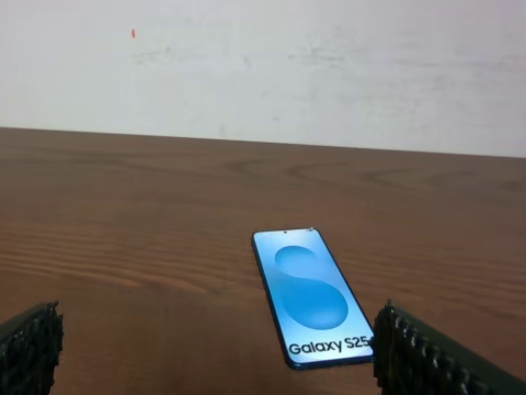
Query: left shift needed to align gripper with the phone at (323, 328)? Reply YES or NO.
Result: NO
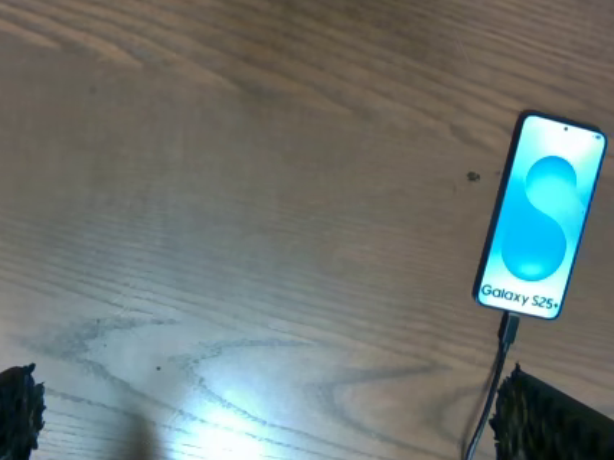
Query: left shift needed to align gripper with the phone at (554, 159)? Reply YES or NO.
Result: NO
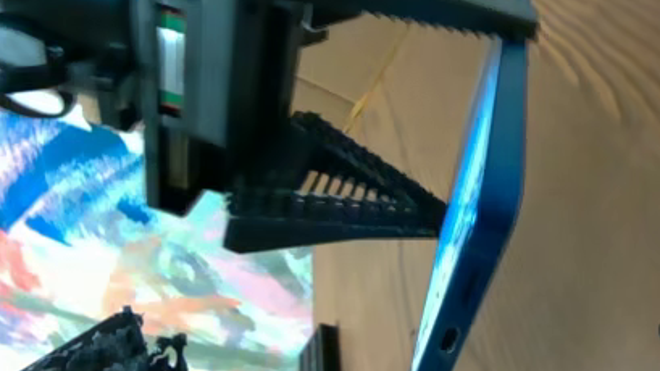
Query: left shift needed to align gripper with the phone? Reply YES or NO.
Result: NO
